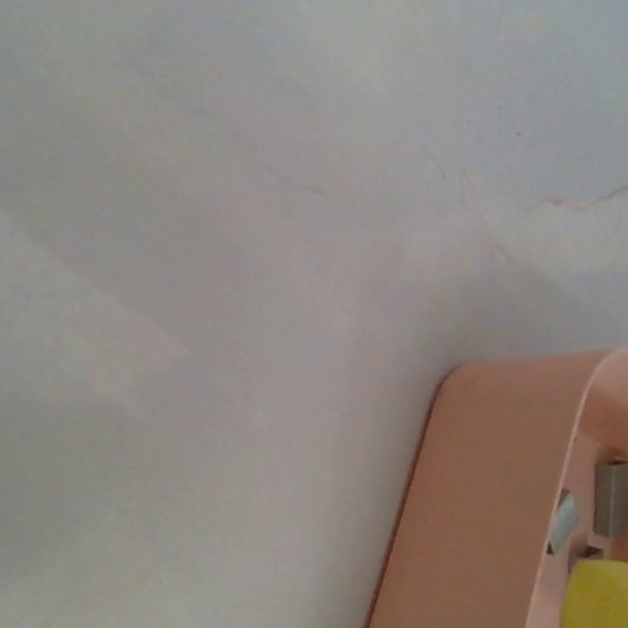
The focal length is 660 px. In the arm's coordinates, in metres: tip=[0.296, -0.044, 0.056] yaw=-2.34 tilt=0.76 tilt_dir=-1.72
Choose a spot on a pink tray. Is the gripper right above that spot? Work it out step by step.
Pink tray: at (520, 432)
Going straight down, the gripper lands at: (127, 526)
Error right in the image: about 0.082 m
Error up in the image: about 0.014 m
Image right, in the arm's axes = (cos(yaw), sin(yaw)) = (cos(-2.34), sin(-2.34)) = (-0.696, -0.718)
Image up, in the arm's axes = (-sin(yaw), cos(yaw)) = (0.718, -0.696)
Move = error right * image right + error up * image up = 0.082 * (-0.696, -0.718) + 0.014 * (0.718, -0.696) = (-0.047, -0.069) m
Goal = tip + move = (0.296, -0.044) + (-0.047, -0.069) = (0.249, -0.113) m
Length of the move = sqrt((-0.047)^2 + (-0.069)^2) = 0.083 m
Lined up (within 0.02 m)? 0.083 >= 0.02, so no
